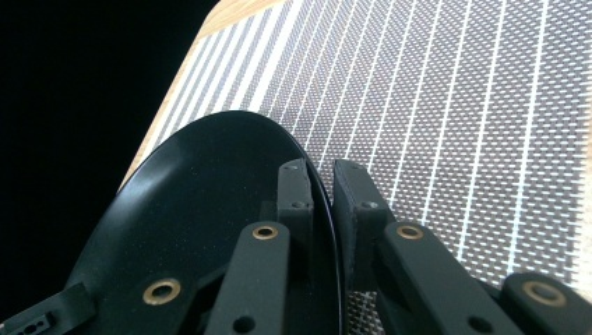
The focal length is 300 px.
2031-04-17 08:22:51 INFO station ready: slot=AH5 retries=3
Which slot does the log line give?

Slot AH5

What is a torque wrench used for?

A torque wrench is used to tighten a bolt or nut to a set amount of twisting force.

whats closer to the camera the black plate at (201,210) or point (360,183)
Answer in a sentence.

Pretty sure it's point (360,183).

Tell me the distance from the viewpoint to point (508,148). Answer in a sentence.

I'd say 9.4 centimeters.

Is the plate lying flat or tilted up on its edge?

The plate is tilted up on its edge between the gripper's fingers.

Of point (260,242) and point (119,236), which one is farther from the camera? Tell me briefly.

Farther: point (119,236)

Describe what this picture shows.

A robot gripper's black fingers are around the rim of a dark, shiny plate, next to a grey and white woven mat with stripes on a wooden surface.

